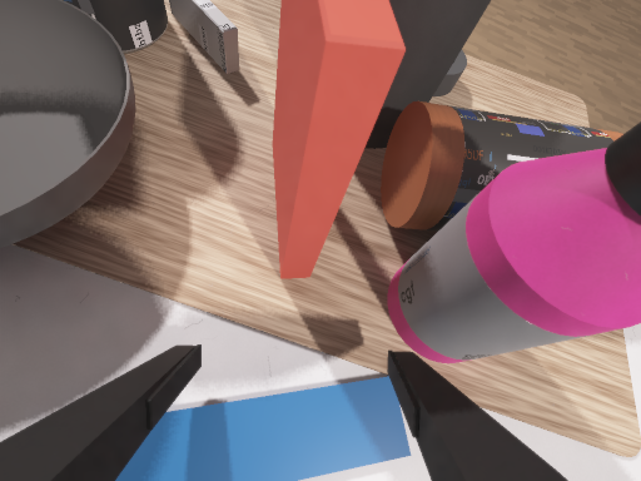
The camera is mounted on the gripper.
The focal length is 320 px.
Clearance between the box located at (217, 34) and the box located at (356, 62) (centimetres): 6.7
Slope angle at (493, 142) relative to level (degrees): 13
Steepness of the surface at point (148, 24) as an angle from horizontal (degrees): 90
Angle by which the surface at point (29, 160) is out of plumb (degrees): 90
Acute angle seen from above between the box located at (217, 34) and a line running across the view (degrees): 50
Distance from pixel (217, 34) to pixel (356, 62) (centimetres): 18.6
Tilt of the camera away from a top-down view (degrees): 28
